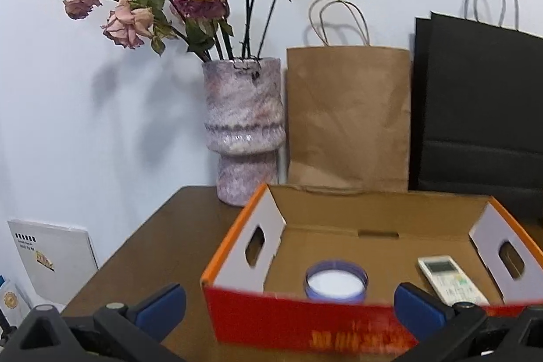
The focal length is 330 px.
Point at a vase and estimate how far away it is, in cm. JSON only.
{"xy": [244, 127], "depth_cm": 47.8}
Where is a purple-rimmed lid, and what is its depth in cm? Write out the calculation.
Pixel: (332, 281)
Opposite edges: (305, 278), (367, 284)
Apparent size = sqrt((367 - 305)**2 + (284 - 278)**2) = 62 px
Real size ~ 6.8 cm
Distance from the camera = focal length * real size / apparent size = 330 * 6.8 / 62 = 36.2 cm
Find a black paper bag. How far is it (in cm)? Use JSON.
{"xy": [486, 85], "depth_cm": 41.8}
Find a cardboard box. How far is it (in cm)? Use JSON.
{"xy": [288, 227], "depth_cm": 47.3}
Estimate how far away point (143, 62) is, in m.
0.579
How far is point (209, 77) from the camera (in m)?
0.463
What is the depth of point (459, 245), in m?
0.425
